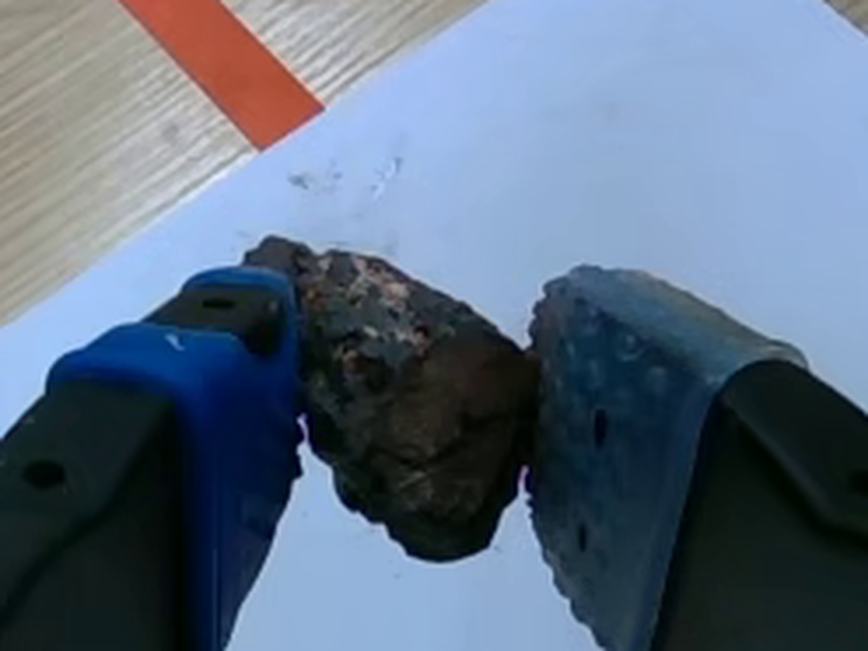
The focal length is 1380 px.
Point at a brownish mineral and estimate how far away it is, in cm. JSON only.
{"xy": [414, 386], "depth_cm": 11.9}
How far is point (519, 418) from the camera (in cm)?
12.6
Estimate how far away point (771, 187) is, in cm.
32.2
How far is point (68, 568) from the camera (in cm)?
8.8
